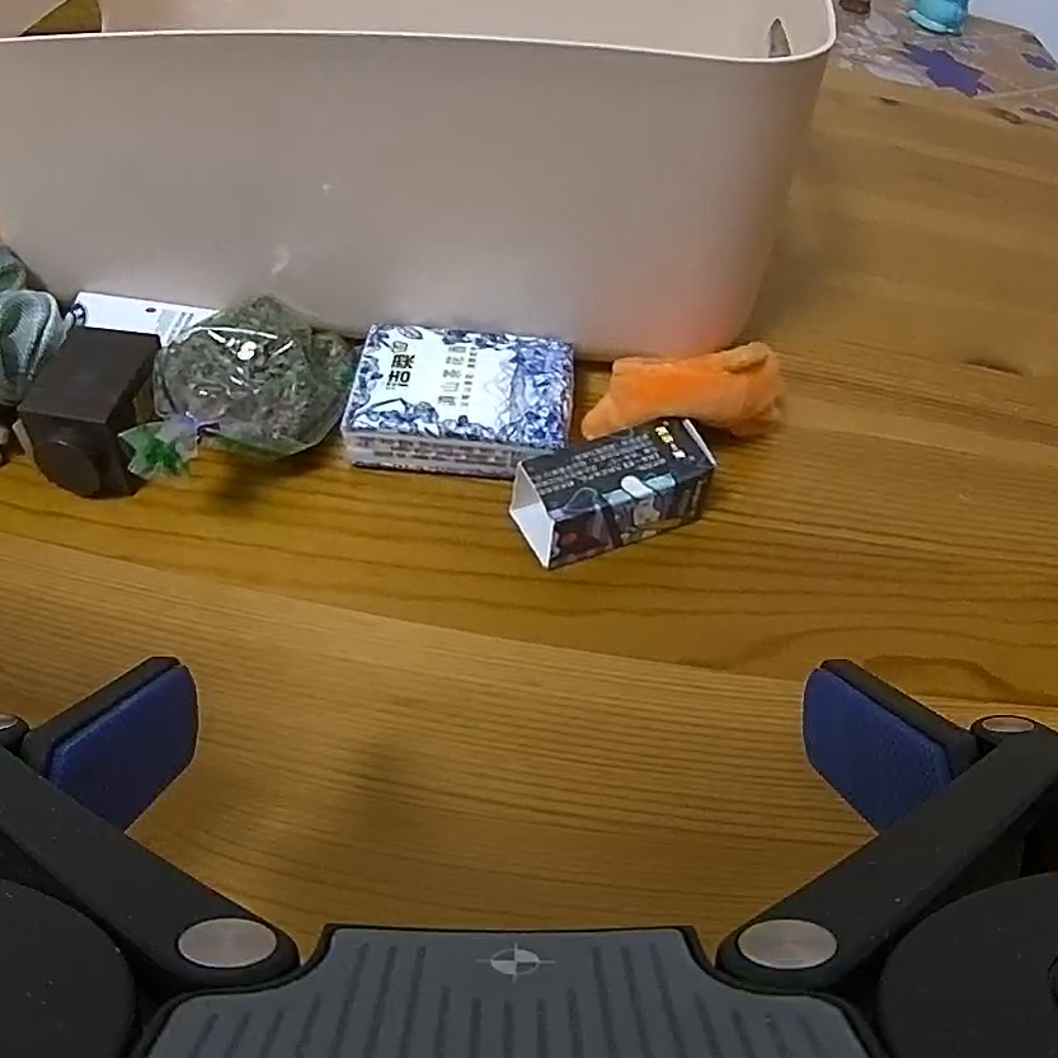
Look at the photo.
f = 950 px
**Question:** Is the orange cloth located at 727,390 closest to the left or right edge of the photo?
**Answer:** right

**Question:** Photographed from the same distance, which would take up more pixels in the image, the dark printed box located at 586,499 or the beige bin located at 488,104?
**Answer:** the beige bin

**Question:** If a short strip of tape had to go all the way around its width, which is it more likely to reach around, the beige bin located at 488,104 or the dark printed box located at 586,499?
**Answer:** the dark printed box

